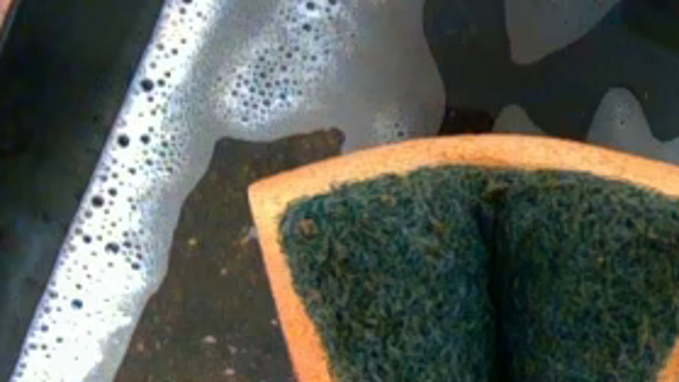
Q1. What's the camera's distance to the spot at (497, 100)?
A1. Close to 157 millimetres.

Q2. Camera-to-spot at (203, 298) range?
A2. The spot at (203, 298) sits about 164 millimetres away.

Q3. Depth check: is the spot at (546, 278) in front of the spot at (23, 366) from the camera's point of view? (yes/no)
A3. Yes

